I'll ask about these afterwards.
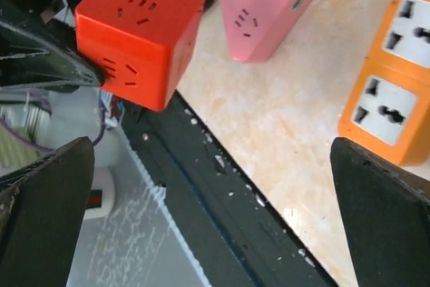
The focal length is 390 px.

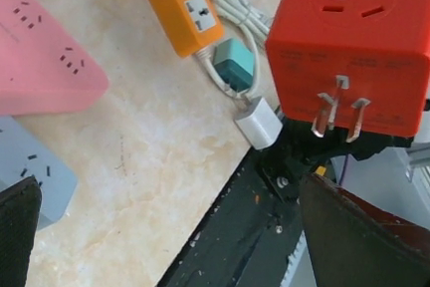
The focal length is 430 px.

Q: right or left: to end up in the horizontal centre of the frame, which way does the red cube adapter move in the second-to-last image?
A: right
